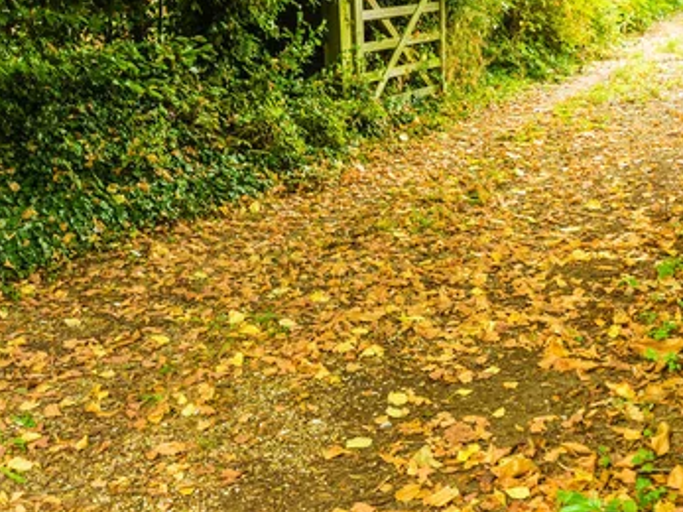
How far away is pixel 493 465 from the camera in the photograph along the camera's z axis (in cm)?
397

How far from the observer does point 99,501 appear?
4071 mm

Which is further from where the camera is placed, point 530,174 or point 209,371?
point 530,174

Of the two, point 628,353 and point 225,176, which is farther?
point 225,176

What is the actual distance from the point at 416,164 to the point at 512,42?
6.24 metres

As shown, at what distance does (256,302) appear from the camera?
621 cm

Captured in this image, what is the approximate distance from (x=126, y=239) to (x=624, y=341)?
4.69m

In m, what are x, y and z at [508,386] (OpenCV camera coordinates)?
(0.95, 0.75, 4.66)

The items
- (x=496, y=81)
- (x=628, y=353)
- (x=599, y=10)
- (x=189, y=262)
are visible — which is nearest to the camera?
(x=628, y=353)

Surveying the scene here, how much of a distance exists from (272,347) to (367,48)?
671 centimetres

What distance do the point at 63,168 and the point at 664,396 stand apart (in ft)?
18.9

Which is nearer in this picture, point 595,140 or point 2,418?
point 2,418

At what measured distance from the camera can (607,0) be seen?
54.5ft

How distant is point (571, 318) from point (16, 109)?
546 cm

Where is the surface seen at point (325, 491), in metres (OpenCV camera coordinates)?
(-0.08, 1.17, 4.01)

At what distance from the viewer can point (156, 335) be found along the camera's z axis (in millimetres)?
5777

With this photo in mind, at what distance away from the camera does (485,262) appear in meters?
6.45

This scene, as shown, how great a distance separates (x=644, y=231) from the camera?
6.55 meters

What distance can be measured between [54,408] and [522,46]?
12.1 metres

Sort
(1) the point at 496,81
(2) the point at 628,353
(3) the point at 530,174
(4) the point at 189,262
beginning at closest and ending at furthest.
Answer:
(2) the point at 628,353 → (4) the point at 189,262 → (3) the point at 530,174 → (1) the point at 496,81

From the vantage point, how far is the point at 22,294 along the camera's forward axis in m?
6.47

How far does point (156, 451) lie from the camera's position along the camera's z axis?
14.6 ft

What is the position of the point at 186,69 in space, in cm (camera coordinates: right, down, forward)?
(-178, -212, 927)
